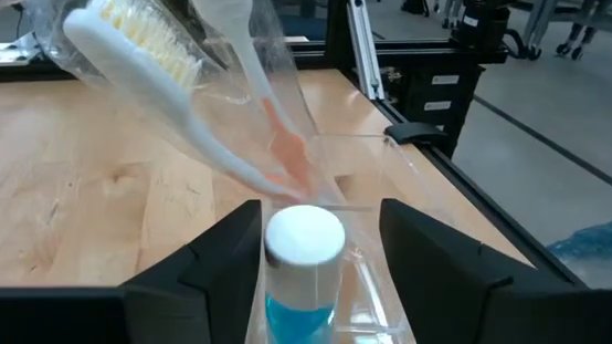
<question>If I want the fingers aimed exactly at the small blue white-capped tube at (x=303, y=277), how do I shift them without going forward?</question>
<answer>0.6 centimeters to the left; 0.6 centimeters down</answer>
